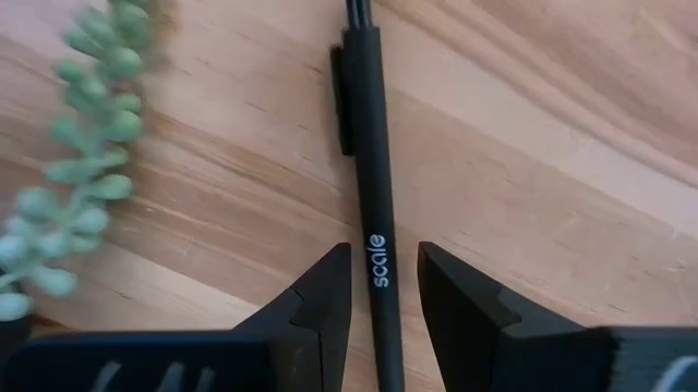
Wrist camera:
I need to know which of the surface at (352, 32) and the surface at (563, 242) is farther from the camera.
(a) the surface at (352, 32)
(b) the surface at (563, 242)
b
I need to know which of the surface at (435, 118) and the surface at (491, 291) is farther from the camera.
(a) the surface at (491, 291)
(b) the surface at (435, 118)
b
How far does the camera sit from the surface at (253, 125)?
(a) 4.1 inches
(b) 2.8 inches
a
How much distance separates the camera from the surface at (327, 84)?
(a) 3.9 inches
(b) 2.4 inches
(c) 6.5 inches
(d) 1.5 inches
a
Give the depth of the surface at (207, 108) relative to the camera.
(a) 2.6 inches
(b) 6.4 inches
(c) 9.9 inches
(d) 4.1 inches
d
